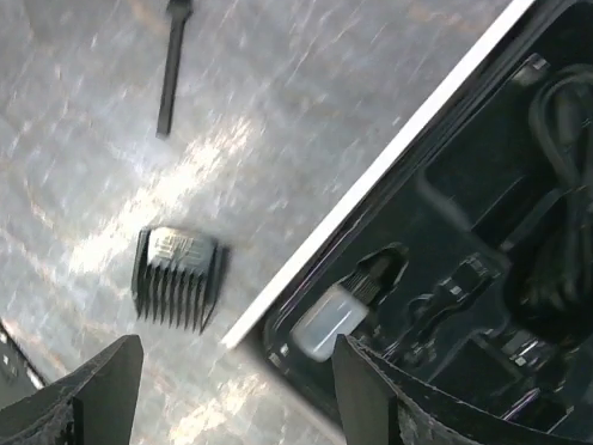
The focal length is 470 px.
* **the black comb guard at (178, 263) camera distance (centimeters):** 25.5
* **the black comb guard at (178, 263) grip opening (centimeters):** 4.8
